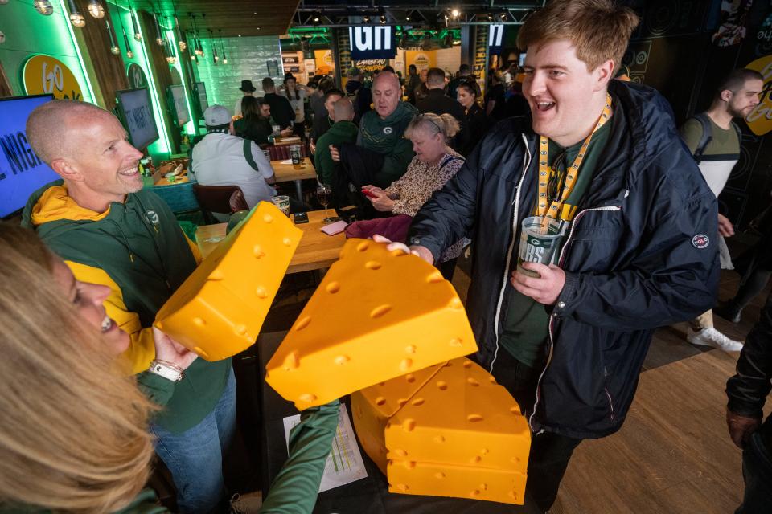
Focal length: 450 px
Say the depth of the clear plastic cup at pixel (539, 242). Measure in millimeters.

~864mm

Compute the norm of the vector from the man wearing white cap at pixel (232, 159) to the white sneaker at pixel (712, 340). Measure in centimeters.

~271.0cm

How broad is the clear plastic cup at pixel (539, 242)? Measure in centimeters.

~8.6cm

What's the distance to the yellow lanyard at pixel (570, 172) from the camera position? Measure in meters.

~1.022m

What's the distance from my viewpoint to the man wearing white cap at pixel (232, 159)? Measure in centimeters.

~259.8cm

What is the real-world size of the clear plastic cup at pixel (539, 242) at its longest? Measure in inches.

~4.9in

